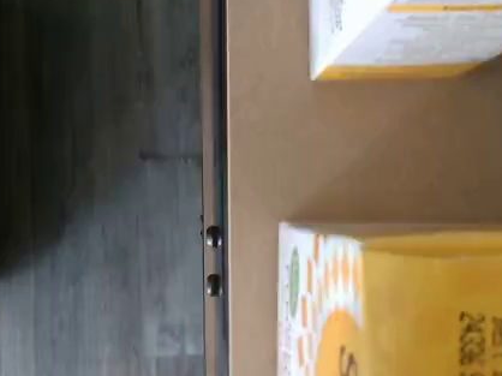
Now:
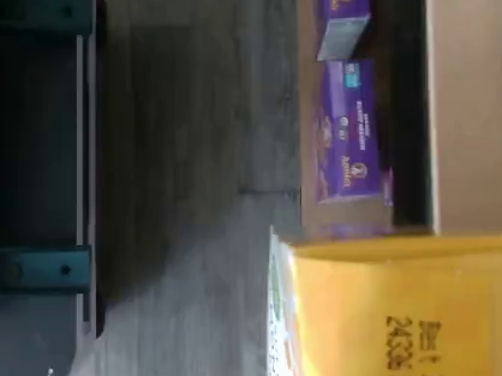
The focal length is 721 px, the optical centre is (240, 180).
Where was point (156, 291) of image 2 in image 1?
[53, 259]
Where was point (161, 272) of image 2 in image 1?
[58, 239]
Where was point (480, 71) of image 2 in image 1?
[280, 2]
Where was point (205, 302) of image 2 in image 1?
[105, 270]
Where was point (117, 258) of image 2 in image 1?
[11, 226]
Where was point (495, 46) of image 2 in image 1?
out of view
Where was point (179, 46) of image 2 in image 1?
[77, 3]
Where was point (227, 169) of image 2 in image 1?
[128, 133]
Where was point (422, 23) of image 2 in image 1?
out of view
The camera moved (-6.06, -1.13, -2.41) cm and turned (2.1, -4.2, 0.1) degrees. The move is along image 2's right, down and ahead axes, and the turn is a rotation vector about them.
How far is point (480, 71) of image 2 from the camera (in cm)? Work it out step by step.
Match in image 1: (280, 2)
Lens distortion: small
With the camera's turn undone = (280, 2) rotated by (-2.1, 4.2, -0.1) degrees = (332, 29)
Shift in x = 332 - 480 = -148 px
Pixels from centre = 332 - 240 = 92 px
Depth = (focal length * move right - pixels from centre * move ahead) / shift = (721 * (-6.06) - 92 * (-2.41)) / (-148) = (-4369.26 - (-221.72)) / (-148) = -4147.54 / (-148) = 28.0 cm
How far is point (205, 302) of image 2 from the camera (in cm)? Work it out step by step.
Match in image 1: (105, 270)
Lens distortion: small
With the camera's turn undone = (105, 270) rotated by (-2.1, 4.2, -0.1) degrees = (159, 296)
Shift in x = 159 - 205 = -46 px
Pixels from centre = 159 - 240 = -81 px
Depth = (focal length * move right - pixels from centre * move ahead) / shift = (721 * (-6.06) - (-81) * (-2.41)) / (-46) = (-4369.26 - 195.21) / (-46) = -4564.47 / (-46) = 99.2 cm
